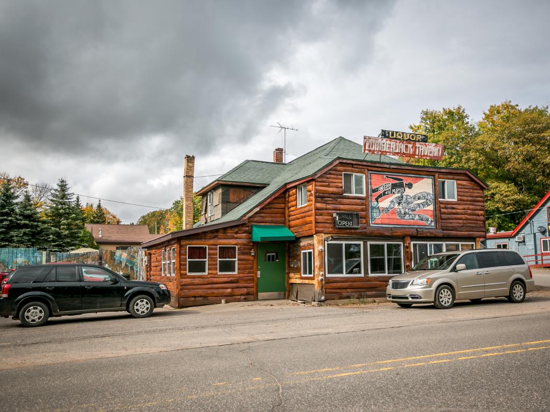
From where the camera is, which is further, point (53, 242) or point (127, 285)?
point (53, 242)

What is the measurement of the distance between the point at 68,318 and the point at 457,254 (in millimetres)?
13303

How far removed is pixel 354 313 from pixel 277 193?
829cm

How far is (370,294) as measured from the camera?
744 inches

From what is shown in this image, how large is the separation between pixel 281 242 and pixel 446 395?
52.4 ft

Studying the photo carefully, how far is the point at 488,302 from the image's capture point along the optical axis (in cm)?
1577

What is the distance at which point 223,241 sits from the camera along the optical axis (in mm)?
19629

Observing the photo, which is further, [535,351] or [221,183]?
[221,183]

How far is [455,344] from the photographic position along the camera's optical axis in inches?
316

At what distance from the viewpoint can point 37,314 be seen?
1305 cm

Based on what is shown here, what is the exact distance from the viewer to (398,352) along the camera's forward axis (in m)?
7.52

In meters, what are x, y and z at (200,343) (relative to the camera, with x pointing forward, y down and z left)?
(9.26, 2.85, 1.54)

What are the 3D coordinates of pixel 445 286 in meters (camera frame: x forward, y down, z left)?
(14.36, 2.60, -5.53)

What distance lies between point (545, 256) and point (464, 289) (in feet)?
99.3

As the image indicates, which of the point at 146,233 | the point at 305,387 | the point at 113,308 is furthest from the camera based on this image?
the point at 146,233

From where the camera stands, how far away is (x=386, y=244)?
1953 cm

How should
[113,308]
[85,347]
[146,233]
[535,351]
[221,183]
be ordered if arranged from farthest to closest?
1. [146,233]
2. [221,183]
3. [113,308]
4. [85,347]
5. [535,351]

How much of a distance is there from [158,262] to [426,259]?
13928 millimetres

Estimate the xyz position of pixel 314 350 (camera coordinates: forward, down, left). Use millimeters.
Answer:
(8057, 2605, -711)

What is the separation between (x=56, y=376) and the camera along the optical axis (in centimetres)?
669

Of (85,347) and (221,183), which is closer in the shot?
(85,347)

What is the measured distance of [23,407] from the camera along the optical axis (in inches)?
207

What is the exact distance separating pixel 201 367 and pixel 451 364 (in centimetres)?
380
